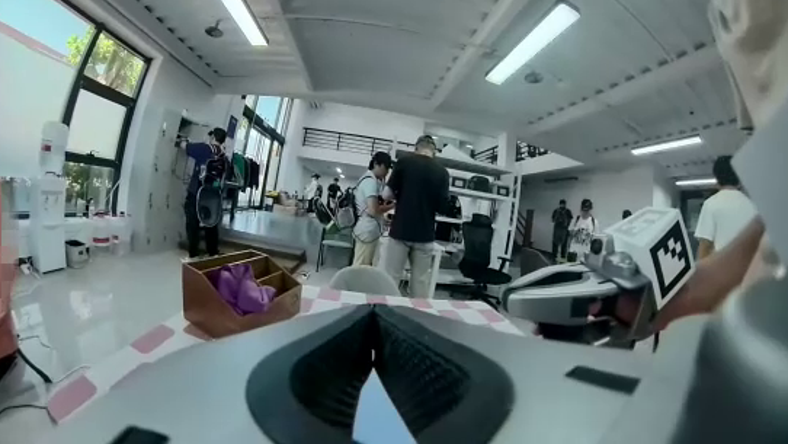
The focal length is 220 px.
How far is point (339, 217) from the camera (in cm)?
201.8
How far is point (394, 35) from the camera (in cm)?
211.5
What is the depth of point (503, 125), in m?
3.503
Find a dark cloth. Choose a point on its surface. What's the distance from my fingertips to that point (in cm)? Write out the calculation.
Where the fingertips would meet: pixel (387, 298), depth ≈ 11.0 cm
Dark cloth: pixel (420, 179), depth ≈ 160.0 cm
Forward = object depth − fingertip depth = 160.0 − 11.0 = 149.0 cm
Right of the fingertips ≈ 34.9 cm
Down from the fingertips ≈ -18.8 cm
Straight-line distance = √(forward² + right² + down²) = √(149.0² + 34.9² + (-18.8)²) = 154.2 cm
